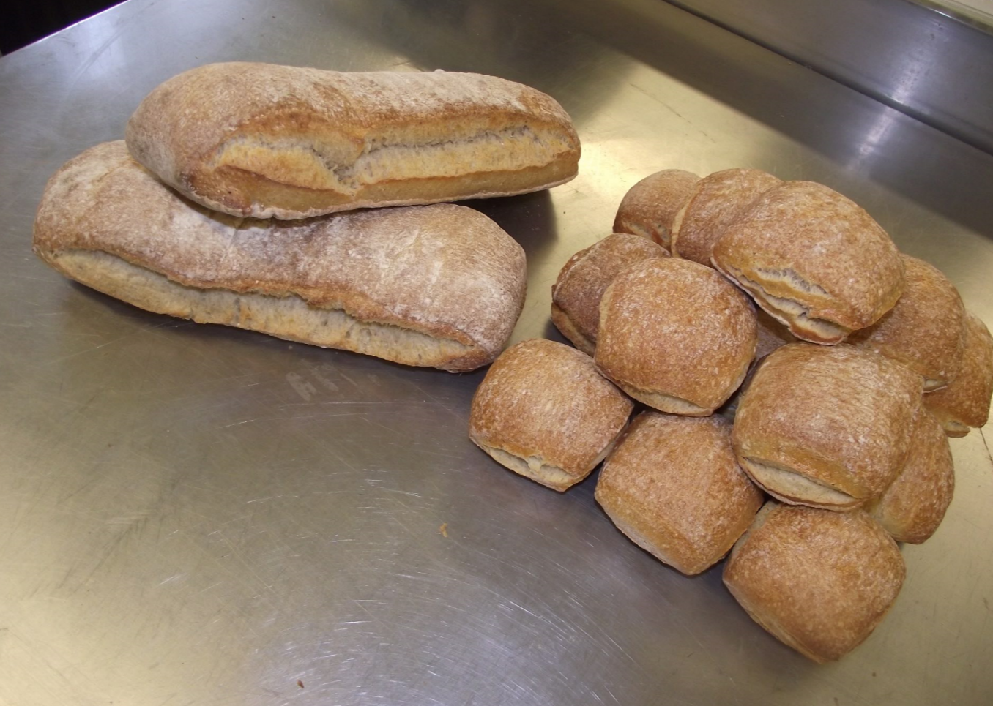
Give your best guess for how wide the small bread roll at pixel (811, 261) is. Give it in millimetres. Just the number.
91

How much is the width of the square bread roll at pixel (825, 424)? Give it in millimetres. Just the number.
93

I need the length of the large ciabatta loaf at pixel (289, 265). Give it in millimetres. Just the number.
273

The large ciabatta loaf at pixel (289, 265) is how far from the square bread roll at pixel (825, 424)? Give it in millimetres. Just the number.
298

